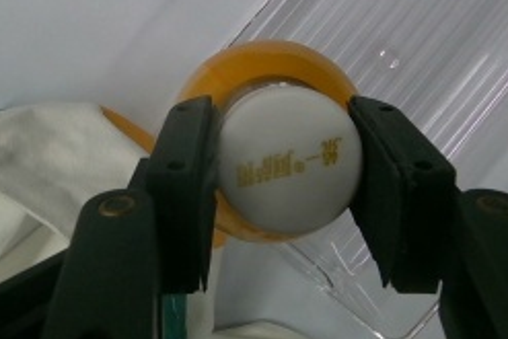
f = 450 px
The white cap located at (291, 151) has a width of 2.8 centimeters.
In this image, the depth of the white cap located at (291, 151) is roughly 9.0 centimeters.
